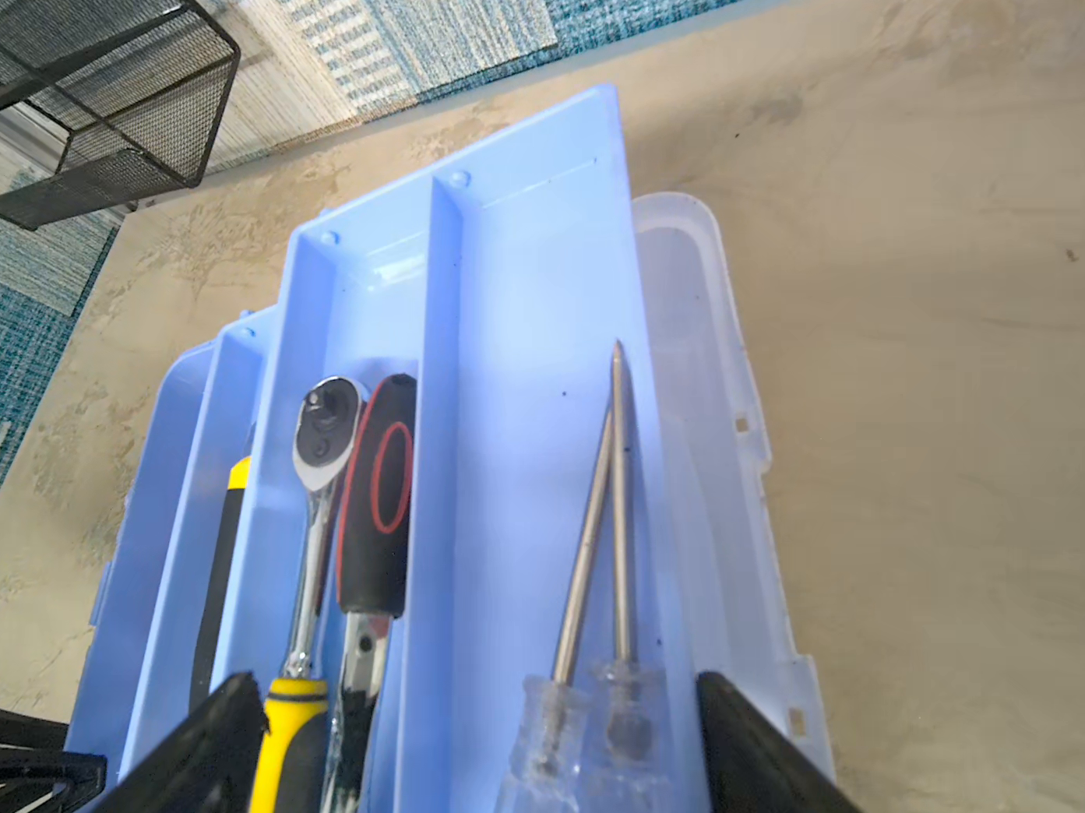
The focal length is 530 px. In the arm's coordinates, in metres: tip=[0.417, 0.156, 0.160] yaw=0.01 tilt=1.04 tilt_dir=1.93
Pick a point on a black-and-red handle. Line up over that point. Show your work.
Black-and-red handle: at (381, 469)
Spot straight below the gripper: (530, 709)
Gap right in the picture ≈ -0.045 m
Gap up in the picture ≈ 0.060 m
Picture right, in the arm's axes = (cos(yaw), sin(yaw)) = (cos(0.01), sin(0.01)) = (1.000, 0.010)
Picture up, in the arm's axes = (-sin(yaw), cos(yaw)) = (-0.010, 1.000)
Move = gap right · picture right + gap up · picture up = -0.045 · (1.000, 0.010) + 0.060 · (-0.010, 1.000) = (-0.046, 0.060) m
New position = tip + move = (0.417, 0.156) + (-0.046, 0.060) = (0.371, 0.216) m
Length of the move = √((-0.046)² + 0.060²) = 0.076 m
Lined up to begin with (within 0.02 m)? 0.076 ≥ 0.02, so no
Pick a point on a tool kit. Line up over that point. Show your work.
Tool kit: at (448, 515)
Spot straight below the gripper: (530, 709)
Gap right in the picture ≈ -0.030 m
Gap up in the picture ≈ 0.048 m
Picture right, in the arm's axes = (cos(yaw), sin(yaw)) = (cos(0.01), sin(0.01)) = (1.000, 0.010)
Picture up, in the arm's axes = (-sin(yaw), cos(yaw)) = (-0.010, 1.000)
Move = gap right · picture right + gap up · picture up = -0.030 · (1.000, 0.010) + 0.048 · (-0.010, 1.000) = (-0.030, 0.048) m
New position = tip + move = (0.417, 0.156) + (-0.030, 0.048) = (0.387, 0.204) m
Length of the move = √((-0.030)² + 0.048²) = 0.057 m
Lined up to begin with (within 0.02 m)? 0.057 ≥ 0.02, so no
